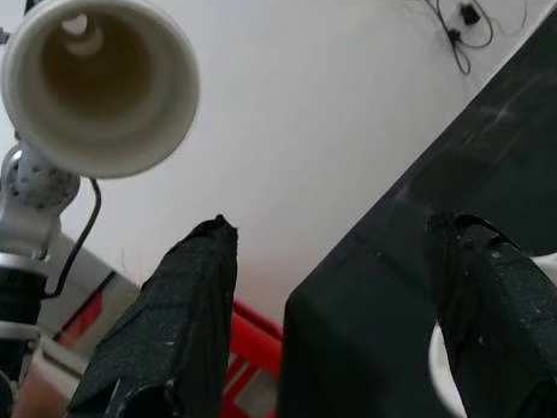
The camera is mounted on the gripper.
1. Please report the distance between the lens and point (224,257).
~8.7 cm.
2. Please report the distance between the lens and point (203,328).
~7.1 cm.
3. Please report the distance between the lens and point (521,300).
~6.8 cm.
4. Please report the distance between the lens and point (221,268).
~8.5 cm.
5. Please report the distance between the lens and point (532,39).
~47.0 cm.
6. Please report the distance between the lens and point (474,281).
~7.7 cm.
